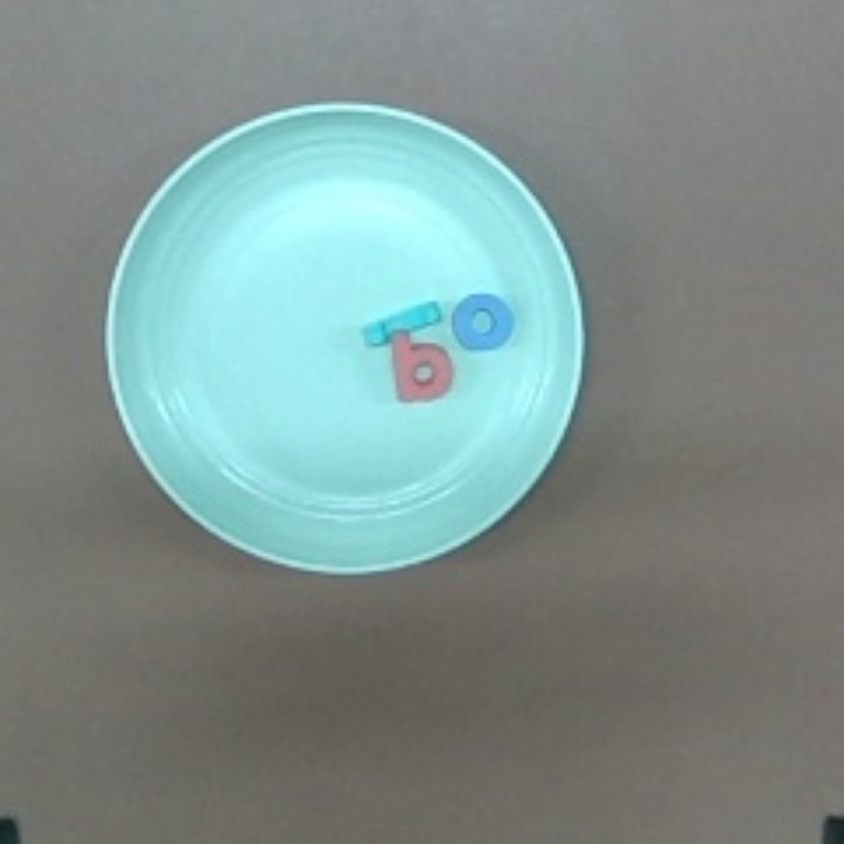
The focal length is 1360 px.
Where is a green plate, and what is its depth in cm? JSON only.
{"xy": [327, 218], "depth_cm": 57.7}
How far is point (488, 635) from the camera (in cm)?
61.1
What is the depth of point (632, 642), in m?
0.615
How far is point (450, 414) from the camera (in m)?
0.589
